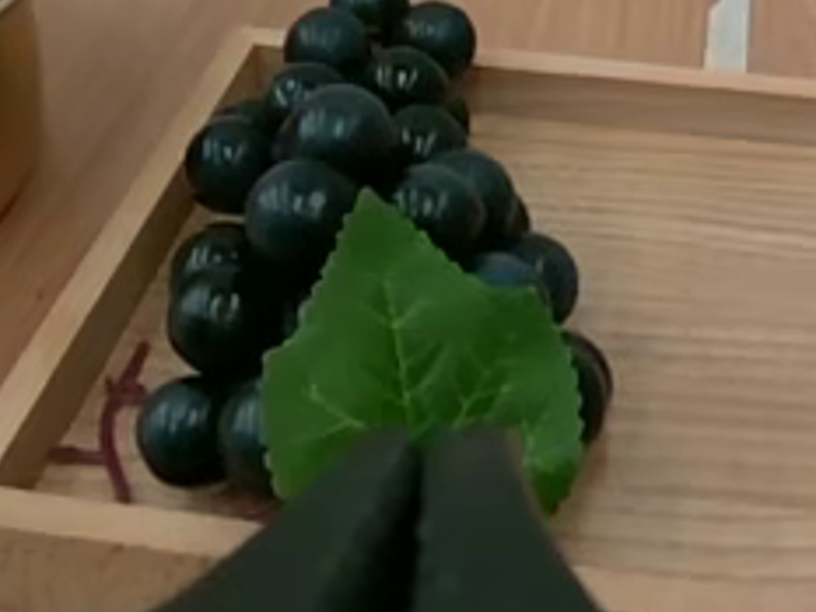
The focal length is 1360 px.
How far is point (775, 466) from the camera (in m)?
0.265
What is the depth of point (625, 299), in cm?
30.1
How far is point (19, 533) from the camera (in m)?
0.232
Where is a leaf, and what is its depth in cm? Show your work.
Location: (418, 347)
Endpoints: (283, 344), (566, 355)
Size in the image = √((566 - 283)² + (355 - 344)²) = 283 px
Physical size ≈ 4.7 cm
Depth = focal length × physical size / size in the image = 1360 × 4.7 / 283 = 22.6 cm
